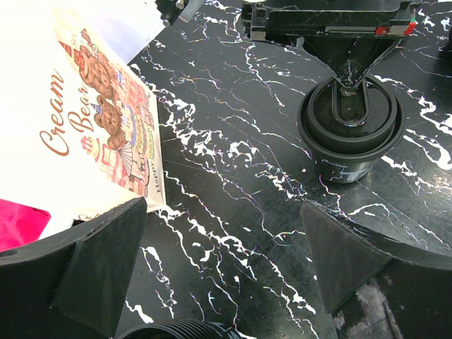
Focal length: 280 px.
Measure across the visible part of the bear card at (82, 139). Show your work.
Physical size ≈ 24.5 cm
Edge pixels: (82, 20), (82, 218)
Size in the image = 218 - 20 = 198 px
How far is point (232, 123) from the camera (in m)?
0.409
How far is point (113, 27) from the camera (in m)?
0.491
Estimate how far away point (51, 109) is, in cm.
24.2
